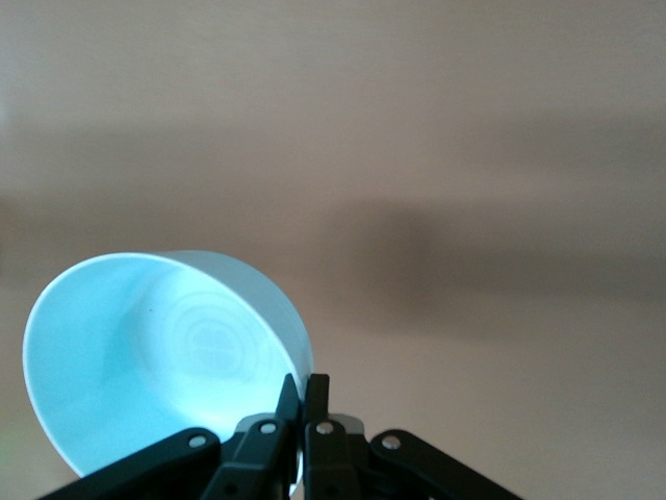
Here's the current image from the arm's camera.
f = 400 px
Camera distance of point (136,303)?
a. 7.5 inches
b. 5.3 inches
a
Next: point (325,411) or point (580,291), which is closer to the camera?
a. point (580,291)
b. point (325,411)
b
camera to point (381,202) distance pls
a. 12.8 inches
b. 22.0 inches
a
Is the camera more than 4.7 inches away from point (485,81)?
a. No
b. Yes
b
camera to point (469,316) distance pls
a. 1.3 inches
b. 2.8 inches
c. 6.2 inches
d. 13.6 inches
d
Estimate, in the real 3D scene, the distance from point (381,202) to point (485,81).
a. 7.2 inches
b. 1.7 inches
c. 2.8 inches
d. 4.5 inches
d
